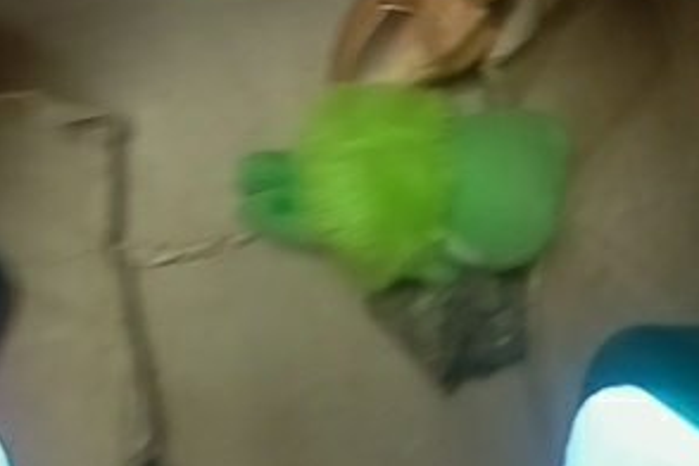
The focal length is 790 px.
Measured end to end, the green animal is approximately 74 millimeters.
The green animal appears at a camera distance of 169 millimeters.
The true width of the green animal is 43 millimeters.
